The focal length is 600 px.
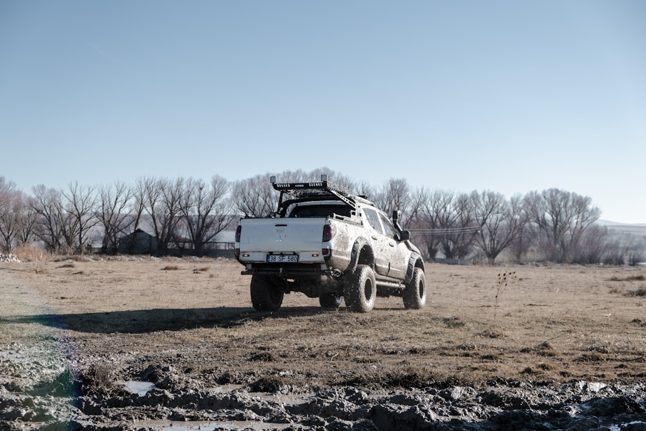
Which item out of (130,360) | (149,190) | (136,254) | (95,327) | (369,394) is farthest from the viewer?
(149,190)

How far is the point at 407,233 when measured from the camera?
13.6 meters

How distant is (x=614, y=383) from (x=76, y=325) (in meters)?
8.06

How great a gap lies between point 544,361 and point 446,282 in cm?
2015

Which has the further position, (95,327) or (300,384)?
(95,327)

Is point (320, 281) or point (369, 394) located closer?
point (369, 394)

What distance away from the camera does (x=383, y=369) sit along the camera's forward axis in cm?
627

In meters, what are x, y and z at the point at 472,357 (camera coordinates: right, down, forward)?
(1.80, 1.70, 7.25)

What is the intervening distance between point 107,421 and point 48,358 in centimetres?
313

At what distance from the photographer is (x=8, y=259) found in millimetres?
32906

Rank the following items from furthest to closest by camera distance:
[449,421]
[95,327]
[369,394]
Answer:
1. [95,327]
2. [369,394]
3. [449,421]

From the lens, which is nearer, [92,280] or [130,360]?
[130,360]

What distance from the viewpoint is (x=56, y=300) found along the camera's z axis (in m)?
14.0

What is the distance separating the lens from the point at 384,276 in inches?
500

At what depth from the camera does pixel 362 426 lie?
165 inches

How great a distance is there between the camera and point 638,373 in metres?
6.20

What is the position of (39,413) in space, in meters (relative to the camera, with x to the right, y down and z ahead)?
(-2.13, 1.49, 4.52)

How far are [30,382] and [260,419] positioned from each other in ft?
8.35

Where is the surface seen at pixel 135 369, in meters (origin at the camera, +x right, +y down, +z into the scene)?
(-2.00, 1.65, 6.47)

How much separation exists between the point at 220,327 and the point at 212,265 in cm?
2866

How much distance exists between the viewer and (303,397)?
5.24 m

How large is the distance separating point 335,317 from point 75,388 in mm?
5610

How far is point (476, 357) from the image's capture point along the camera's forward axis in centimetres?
720
